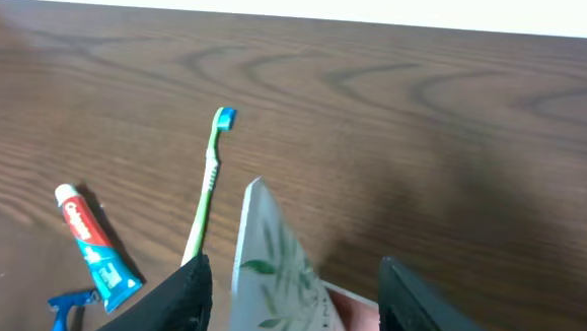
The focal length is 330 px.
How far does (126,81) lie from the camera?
1.417 ft

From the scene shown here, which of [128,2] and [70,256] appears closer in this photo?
[70,256]

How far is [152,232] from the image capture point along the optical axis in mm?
320

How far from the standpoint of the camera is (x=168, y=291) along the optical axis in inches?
2.79

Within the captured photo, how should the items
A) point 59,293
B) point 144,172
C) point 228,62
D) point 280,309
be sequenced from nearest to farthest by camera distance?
point 280,309 < point 59,293 < point 144,172 < point 228,62

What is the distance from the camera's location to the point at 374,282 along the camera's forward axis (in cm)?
26.7

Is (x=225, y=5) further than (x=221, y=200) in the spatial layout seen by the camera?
Yes

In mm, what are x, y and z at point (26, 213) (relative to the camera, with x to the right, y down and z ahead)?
(-288, 52, 353)

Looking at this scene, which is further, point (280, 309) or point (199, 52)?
point (199, 52)

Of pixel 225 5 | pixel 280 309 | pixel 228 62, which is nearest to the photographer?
pixel 280 309

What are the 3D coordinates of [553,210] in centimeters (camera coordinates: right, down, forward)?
(21.7, 3.8, 27.3)

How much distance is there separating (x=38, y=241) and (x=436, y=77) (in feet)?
1.485

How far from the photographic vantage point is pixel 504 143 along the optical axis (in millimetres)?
308

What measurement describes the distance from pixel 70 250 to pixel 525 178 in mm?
434

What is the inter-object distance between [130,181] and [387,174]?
268 millimetres

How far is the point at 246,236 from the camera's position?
3.33 inches

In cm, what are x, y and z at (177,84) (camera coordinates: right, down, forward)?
(-14.6, -10.2, 41.3)

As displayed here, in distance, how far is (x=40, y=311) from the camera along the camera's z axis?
0.977ft

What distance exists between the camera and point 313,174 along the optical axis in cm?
32.3

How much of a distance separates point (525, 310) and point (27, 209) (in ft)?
1.569

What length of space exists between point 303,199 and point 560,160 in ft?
0.766

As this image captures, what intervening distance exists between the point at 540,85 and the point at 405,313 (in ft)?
1.196

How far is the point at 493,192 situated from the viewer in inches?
11.32
